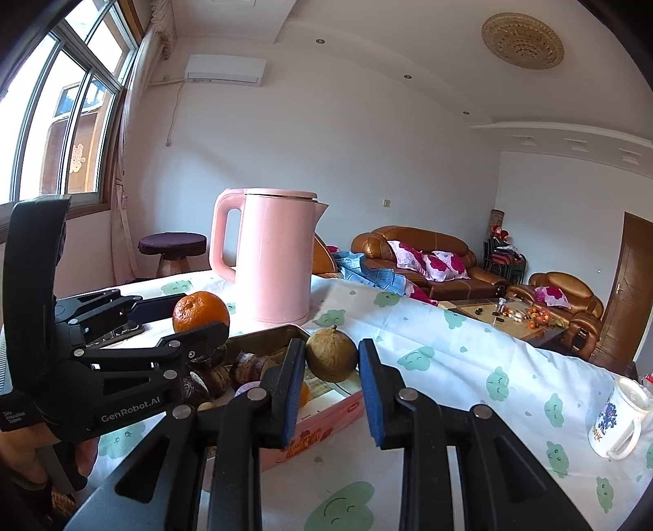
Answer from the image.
Question: Can I get the width of the small brown round fruit located at (332, 354)?
Answer: 1.0 inches

Question: How far does the orange located at (200, 309) lie from the point of view of this shot?
Answer: 6.4 inches

Question: Estimate depth: the small brown round fruit located at (332, 354).
Answer: 4.4 inches

